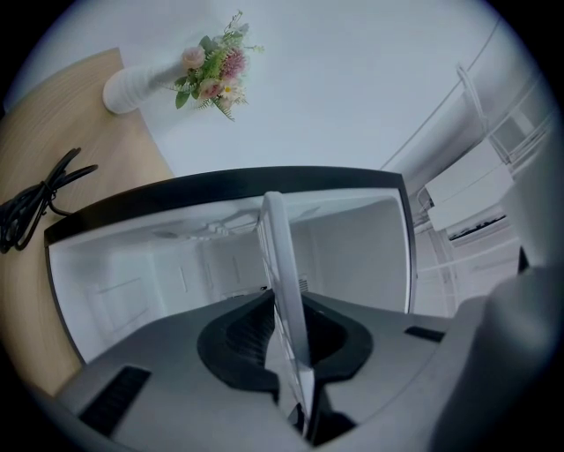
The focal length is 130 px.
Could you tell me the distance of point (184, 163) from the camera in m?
0.472

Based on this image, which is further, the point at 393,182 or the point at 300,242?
the point at 300,242

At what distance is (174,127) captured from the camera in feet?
1.031

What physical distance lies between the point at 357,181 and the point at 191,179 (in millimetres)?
130

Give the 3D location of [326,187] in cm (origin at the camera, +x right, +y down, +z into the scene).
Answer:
(3.4, -2.9, 9.6)

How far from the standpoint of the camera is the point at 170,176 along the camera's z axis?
0.444 m

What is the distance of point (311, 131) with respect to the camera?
0.522m

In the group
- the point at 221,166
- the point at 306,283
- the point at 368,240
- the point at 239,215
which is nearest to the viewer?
the point at 239,215

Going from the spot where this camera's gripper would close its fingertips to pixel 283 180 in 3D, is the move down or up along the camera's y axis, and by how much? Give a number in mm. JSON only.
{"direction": "up", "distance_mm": 84}

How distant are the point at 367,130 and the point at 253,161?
24.99 inches

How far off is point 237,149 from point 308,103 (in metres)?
0.349

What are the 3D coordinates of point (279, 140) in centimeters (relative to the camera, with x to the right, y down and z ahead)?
(-0.9, -38.3, 53.6)

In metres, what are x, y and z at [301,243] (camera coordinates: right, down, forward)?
(0.047, 0.040, 0.308)

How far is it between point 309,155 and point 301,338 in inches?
29.72

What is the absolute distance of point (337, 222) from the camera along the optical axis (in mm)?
221

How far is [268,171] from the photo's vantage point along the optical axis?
3.36 inches

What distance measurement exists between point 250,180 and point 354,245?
184 millimetres

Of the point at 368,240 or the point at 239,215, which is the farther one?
the point at 368,240

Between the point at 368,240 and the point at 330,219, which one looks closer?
the point at 368,240

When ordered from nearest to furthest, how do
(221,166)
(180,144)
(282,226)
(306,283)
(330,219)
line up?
(282,226)
(330,219)
(306,283)
(180,144)
(221,166)

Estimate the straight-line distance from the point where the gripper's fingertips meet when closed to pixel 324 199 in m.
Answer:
0.079

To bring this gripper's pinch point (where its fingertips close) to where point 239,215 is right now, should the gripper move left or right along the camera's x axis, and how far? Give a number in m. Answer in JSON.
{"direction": "left", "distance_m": 0.044}

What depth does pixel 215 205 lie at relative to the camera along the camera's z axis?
76 millimetres

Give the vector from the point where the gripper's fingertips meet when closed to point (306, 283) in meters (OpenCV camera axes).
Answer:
(0.051, 0.086, 0.194)

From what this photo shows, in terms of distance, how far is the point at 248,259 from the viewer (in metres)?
0.276

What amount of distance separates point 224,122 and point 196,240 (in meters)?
0.416

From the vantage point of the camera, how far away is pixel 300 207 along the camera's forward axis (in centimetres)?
11.8
